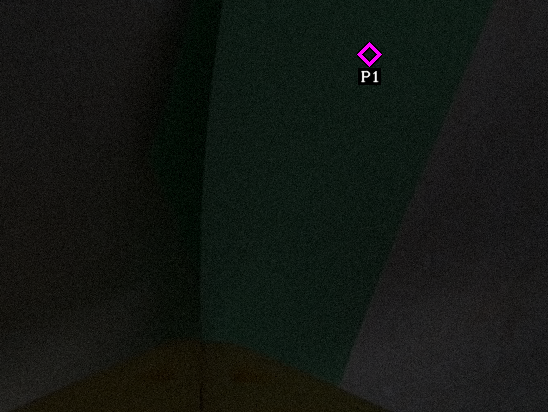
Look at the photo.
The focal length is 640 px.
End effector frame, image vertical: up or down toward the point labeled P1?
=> up
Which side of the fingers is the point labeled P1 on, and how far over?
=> right 3.3 centimeters
